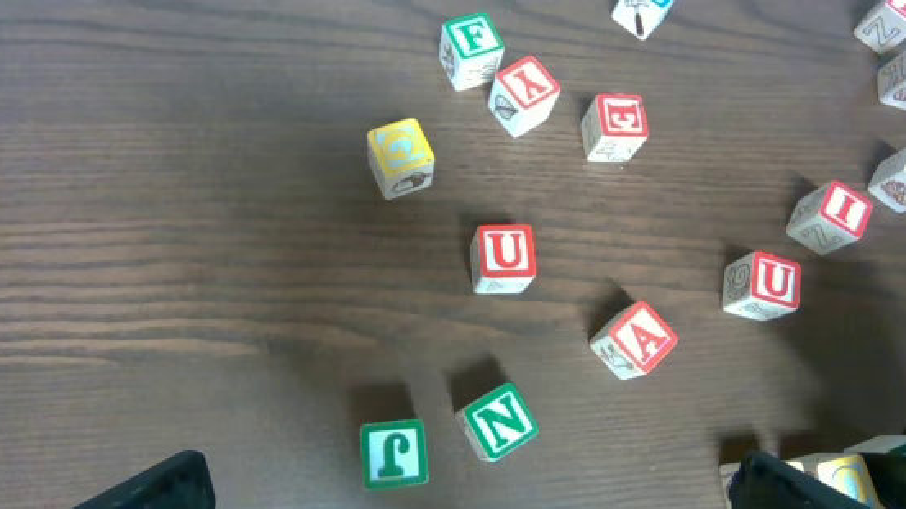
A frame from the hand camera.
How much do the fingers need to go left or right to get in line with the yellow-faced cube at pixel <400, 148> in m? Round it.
Left by 0.04m.
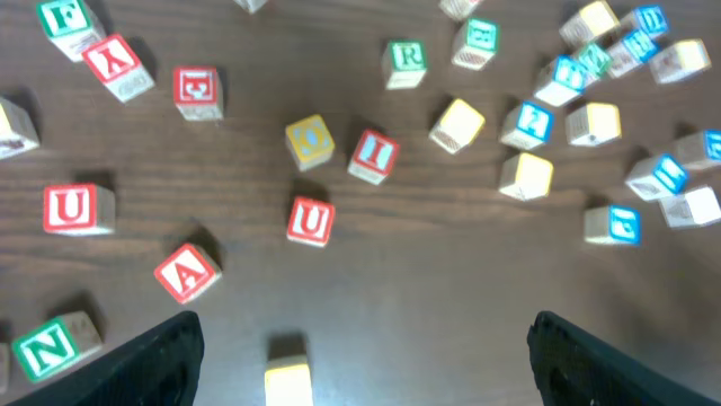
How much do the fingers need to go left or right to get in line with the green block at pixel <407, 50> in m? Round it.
Right by 0.04m.
